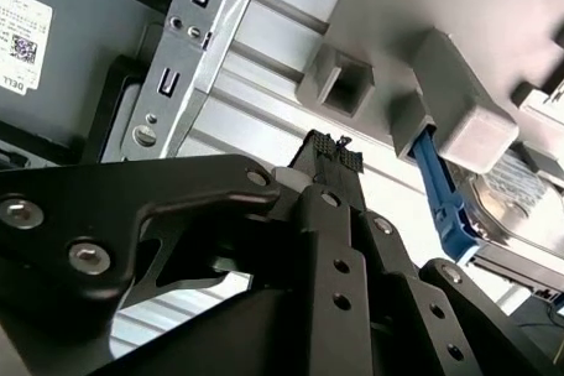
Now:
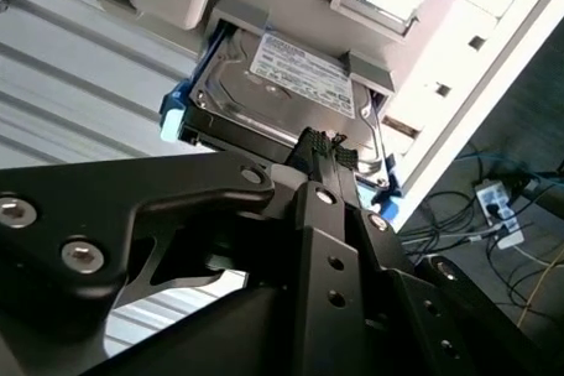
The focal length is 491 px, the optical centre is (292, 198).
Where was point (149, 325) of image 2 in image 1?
hidden
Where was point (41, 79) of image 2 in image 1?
hidden
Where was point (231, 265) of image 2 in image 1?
on the gripper
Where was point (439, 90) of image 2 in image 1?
out of view
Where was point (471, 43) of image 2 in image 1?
out of view
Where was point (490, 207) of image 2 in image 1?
hidden
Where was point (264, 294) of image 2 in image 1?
on the gripper
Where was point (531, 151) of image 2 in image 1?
out of view
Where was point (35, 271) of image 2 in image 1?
on the gripper
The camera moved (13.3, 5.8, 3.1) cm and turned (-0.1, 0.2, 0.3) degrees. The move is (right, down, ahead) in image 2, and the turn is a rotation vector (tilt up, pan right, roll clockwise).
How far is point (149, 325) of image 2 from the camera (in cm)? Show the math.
In image 1: hidden, so can't triangulate
Estimated depth ≈ 51.6 cm
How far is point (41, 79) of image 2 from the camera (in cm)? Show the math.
In image 1: hidden, so can't triangulate
Estimated depth ≈ 36.9 cm
